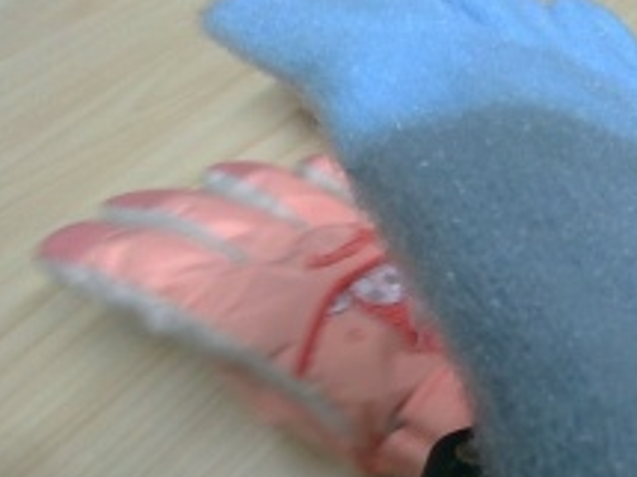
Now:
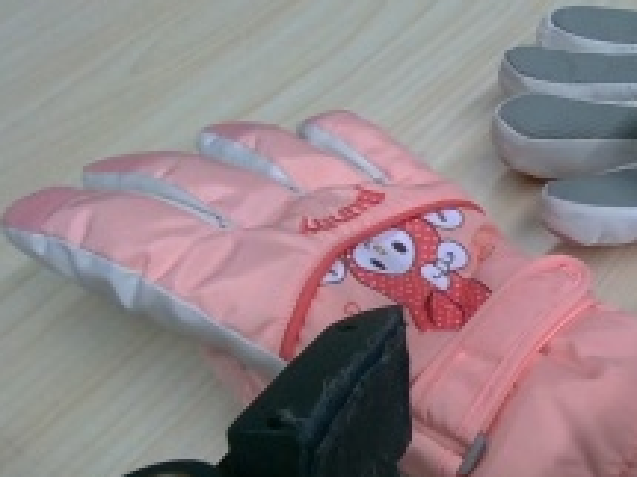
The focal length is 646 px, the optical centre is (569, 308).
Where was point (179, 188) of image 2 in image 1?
[197, 225]
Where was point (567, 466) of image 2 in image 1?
hidden
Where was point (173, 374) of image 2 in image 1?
[184, 388]
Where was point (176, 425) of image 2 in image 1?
[188, 433]
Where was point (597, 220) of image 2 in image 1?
hidden
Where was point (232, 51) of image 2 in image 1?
[231, 91]
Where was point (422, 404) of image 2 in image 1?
[415, 416]
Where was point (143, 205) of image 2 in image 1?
[169, 242]
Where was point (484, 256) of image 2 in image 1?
hidden
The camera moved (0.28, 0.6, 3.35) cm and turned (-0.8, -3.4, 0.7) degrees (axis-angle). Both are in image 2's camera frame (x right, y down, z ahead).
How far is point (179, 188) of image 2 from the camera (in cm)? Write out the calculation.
In image 1: (197, 225)
Lens distortion: small
With the camera's turn undone = (197, 225) rotated by (0.8, 3.4, -0.7) degrees = (245, 223)
Shift in x = 245 − 179 = 66 px
Pixels from centre = 245 − 569 = -324 px
Depth = (focal length × move right − pixels from centre × move ahead) / shift = (646 × 0.28 − (-324) × 3.35) / 66 = (180.88 − (-1085.4)) / 66 = 1266.28 / 66 = 19.2 cm
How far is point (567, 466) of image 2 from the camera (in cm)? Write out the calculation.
In image 1: hidden, so can't triangulate
Estimated depth ≈ 15.6 cm
